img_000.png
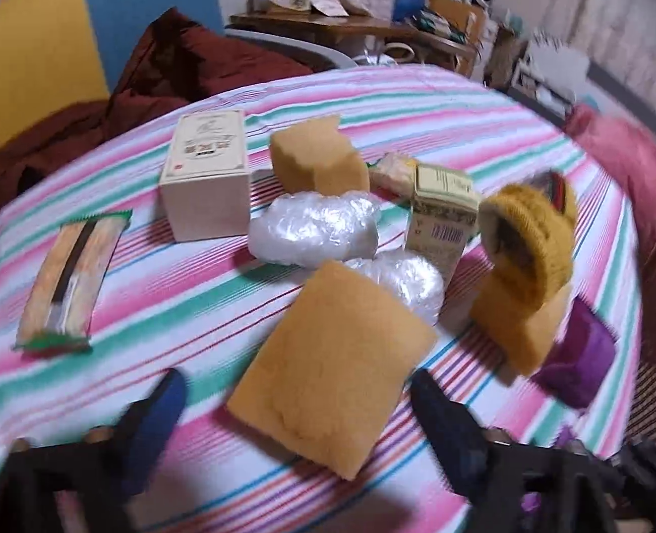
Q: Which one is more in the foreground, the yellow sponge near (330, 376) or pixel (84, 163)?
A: The yellow sponge near (330, 376).
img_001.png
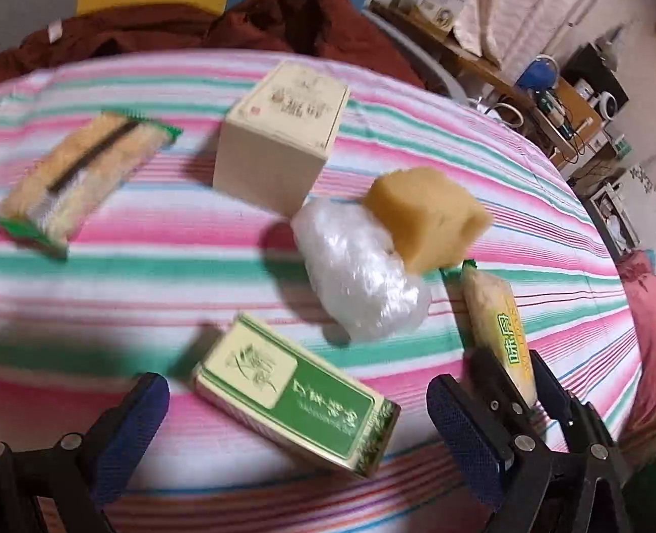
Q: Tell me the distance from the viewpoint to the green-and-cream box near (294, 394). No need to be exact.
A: 9 centimeters.
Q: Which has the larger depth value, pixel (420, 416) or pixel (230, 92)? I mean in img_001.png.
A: Pixel (230, 92).
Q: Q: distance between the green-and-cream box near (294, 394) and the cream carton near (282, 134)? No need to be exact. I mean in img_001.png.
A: 11 centimeters.
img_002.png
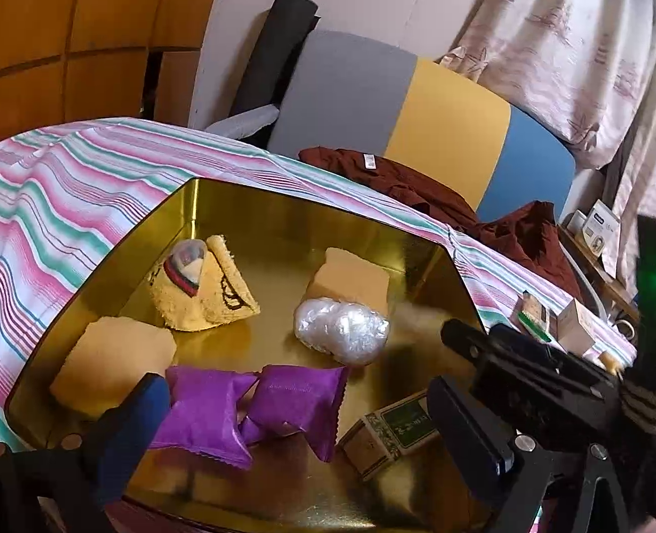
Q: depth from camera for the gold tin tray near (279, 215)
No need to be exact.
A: 31 centimeters.
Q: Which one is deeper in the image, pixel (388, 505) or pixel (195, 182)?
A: Pixel (195, 182).
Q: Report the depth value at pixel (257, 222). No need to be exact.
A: 31 centimeters.
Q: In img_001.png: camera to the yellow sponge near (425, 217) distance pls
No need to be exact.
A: 14 centimeters.
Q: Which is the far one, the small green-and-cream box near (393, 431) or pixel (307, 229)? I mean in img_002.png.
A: Pixel (307, 229).
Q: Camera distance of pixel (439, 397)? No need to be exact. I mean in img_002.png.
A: 10 centimeters.
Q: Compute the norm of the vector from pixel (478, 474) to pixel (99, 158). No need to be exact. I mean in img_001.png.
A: 20 centimeters.
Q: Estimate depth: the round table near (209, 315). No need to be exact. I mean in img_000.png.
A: 16 centimeters.
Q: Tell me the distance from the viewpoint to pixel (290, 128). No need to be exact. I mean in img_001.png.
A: 14 centimeters.
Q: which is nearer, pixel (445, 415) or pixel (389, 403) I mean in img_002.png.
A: Pixel (445, 415).
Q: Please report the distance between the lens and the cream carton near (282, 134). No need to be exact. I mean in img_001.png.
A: 13 centimeters.
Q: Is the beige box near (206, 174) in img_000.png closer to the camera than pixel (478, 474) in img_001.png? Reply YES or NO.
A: NO.
